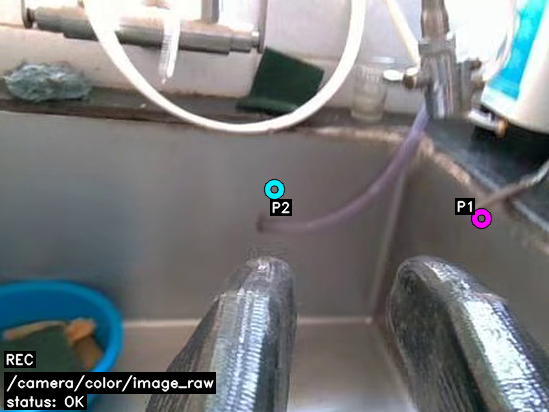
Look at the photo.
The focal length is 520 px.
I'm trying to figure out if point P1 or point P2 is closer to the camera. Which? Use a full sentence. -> Between point P2 and point P1, the nearer to the camera turns out to be point P1.
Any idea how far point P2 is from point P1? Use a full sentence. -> The distance separating point P2 and point P1 is roughly 201 mm.
